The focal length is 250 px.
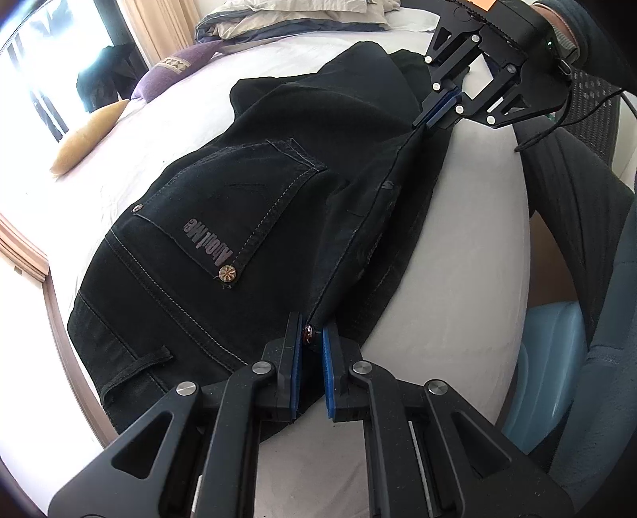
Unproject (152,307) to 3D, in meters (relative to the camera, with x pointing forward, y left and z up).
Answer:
(0.143, 0.114, -0.035)

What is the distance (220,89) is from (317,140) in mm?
437

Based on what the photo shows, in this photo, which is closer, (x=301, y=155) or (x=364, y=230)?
(x=364, y=230)

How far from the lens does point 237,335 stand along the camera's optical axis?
14.1 cm

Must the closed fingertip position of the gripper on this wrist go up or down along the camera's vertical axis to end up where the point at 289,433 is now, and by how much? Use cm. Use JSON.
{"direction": "down", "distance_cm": 7.6}

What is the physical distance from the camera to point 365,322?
152 millimetres

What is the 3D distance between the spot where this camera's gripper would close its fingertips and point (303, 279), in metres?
0.036

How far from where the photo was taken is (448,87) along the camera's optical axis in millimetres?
153

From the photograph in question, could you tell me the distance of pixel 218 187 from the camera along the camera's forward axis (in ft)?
0.576

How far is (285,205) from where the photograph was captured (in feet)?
0.583

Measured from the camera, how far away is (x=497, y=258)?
6.21 inches

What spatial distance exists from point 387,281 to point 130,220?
214 mm

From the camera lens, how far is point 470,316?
0.465 feet

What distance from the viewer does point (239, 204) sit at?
172mm

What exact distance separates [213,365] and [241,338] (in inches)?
1.02

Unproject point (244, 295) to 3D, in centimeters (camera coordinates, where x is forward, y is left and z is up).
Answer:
(15.2, 4.5, -2.5)

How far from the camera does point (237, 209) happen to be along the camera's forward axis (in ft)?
0.559

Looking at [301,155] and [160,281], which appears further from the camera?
[301,155]

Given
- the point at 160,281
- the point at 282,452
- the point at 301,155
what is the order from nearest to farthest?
the point at 282,452, the point at 160,281, the point at 301,155

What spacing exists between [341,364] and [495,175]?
25.2 cm

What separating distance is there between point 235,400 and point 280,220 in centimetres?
13.2

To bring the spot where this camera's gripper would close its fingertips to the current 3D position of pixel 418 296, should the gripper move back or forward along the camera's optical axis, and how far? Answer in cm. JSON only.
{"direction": "forward", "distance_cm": 2.7}

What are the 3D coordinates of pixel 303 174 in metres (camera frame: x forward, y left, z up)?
(0.192, 0.009, 0.068)

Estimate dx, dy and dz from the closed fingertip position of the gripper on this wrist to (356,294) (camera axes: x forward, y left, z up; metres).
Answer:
(0.023, -0.027, 0.011)

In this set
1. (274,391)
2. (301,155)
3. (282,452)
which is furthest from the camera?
(301,155)

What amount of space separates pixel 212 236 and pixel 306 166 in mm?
97

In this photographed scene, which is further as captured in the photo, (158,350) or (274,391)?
(158,350)
